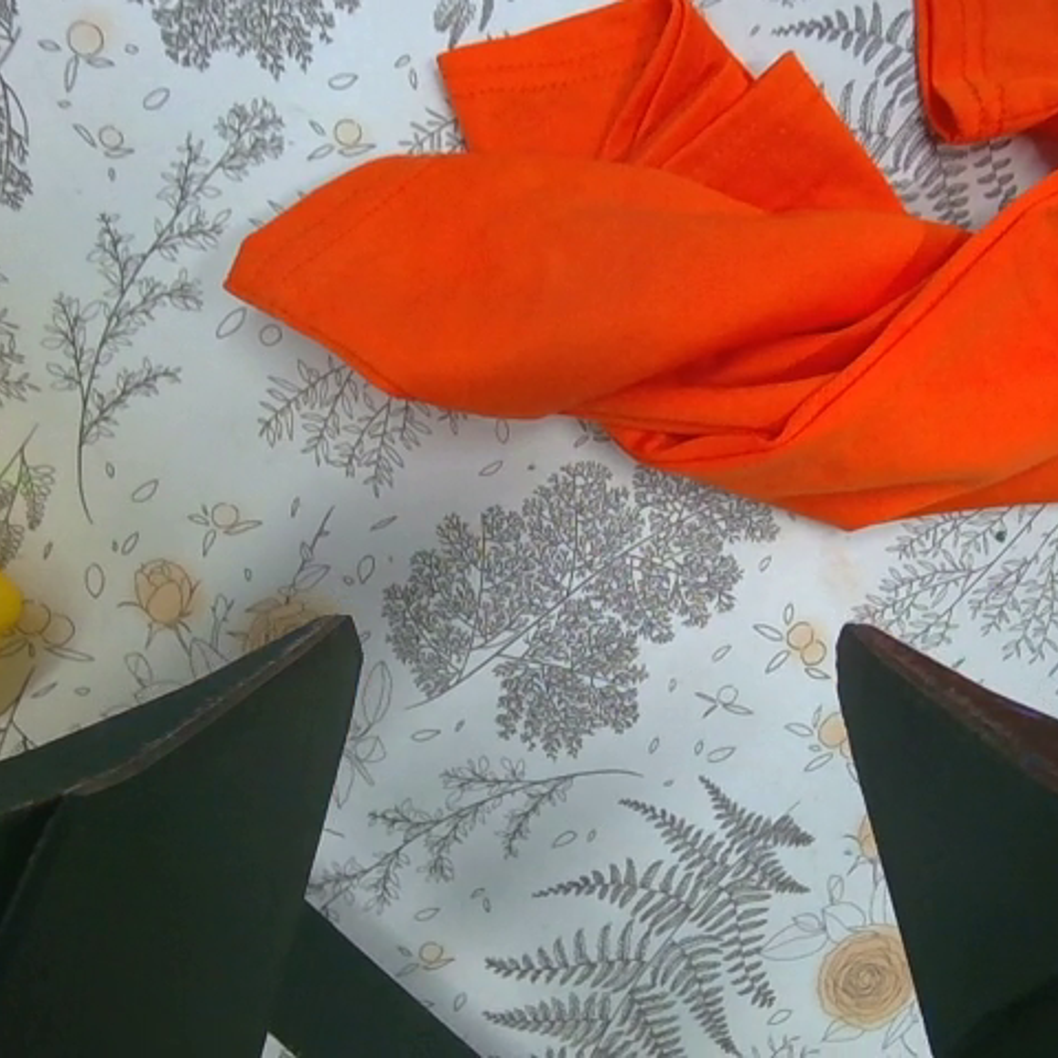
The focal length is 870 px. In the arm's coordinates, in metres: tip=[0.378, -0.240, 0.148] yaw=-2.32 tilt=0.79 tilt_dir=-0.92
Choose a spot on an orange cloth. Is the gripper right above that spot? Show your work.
Orange cloth: at (660, 252)
Spot straight below the gripper: (531, 553)
Offset right in the image ≈ 0.030 m
Offset up in the image ≈ 0.084 m
Image right, in the arm's axes = (cos(yaw), sin(yaw)) = (cos(-2.32), sin(-2.32)) = (-0.681, -0.732)
Image up, in the arm's axes = (-sin(yaw), cos(yaw)) = (0.732, -0.681)
Move = offset right · image right + offset up · image up = 0.030 · (-0.681, -0.732) + 0.084 · (0.732, -0.681) = (0.041, -0.079) m
Goal = tip + move = (0.378, -0.240) + (0.041, -0.079) = (0.419, -0.319) m
Distance to move = √(0.041² + (-0.079)²) = 0.089 m
Lined up (within 0.02 m)? 0.089 ≥ 0.02, so no
